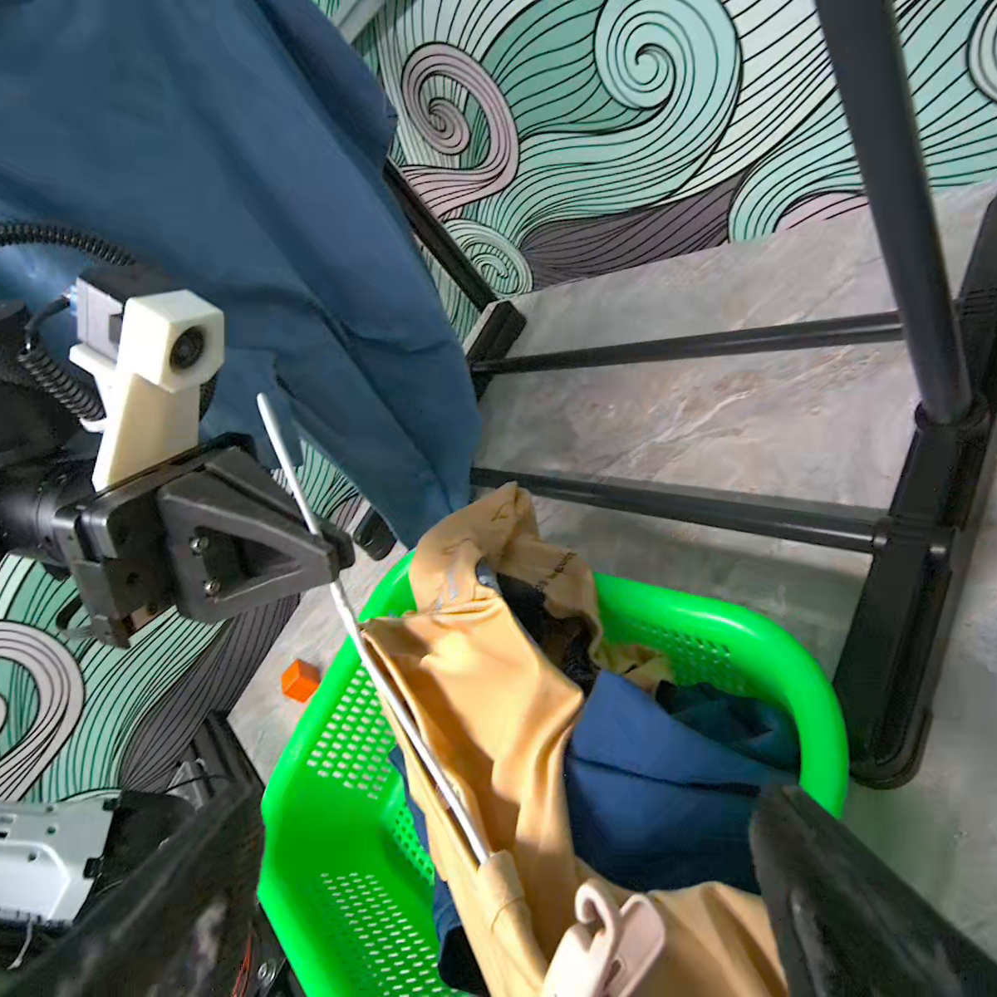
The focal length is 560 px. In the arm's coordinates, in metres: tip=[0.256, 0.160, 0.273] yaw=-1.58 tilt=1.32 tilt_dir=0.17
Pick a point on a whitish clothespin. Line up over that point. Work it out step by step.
Whitish clothespin: at (606, 953)
Going straight down, the gripper lands at: (771, 957)
Error right in the image ~ -0.036 m
Error up in the image ~ -0.001 m
Image right, in the arm's axes = (cos(yaw), sin(yaw)) = (cos(-1.58), sin(-1.58)) = (-0.009, -1.000)
Image up, in the arm's axes = (-sin(yaw), cos(yaw)) = (1.000, -0.009)
Move = error right * image right + error up * image up = -0.036 * (-0.009, -1.000) + (-0.001) * (1.000, -0.009) = (-0.001, 0.036) m
New position = tip + move = (0.256, 0.160) + (-0.001, 0.036) = (0.255, 0.196) m
Length of the move = sqrt((-0.001)**2 + 0.036**2) = 0.036 m
Lined up before moving (within 0.02 m)? 0.036 >= 0.02, so no
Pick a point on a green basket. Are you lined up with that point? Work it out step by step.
Green basket: at (346, 870)
Going straight down, the gripper lands at: (771, 957)
Error right in the image ~ -0.319 m
Error up in the image ~ 0.086 m
Image right, in the arm's axes = (cos(yaw), sin(yaw)) = (cos(-1.58), sin(-1.58)) = (-0.009, -1.000)
Image up, in the arm's axes = (-sin(yaw), cos(yaw)) = (1.000, -0.009)
Move = error right * image right + error up * image up = -0.319 * (-0.009, -1.000) + 0.086 * (1.000, -0.009) = (0.089, 0.318) m
New position = tip + move = (0.256, 0.160) + (0.089, 0.318) = (0.345, 0.478) m
Length of the move = sqrt(0.089**2 + 0.318**2) = 0.330 m
Lined up (within 0.02 m)? 0.330 >= 0.02, so no
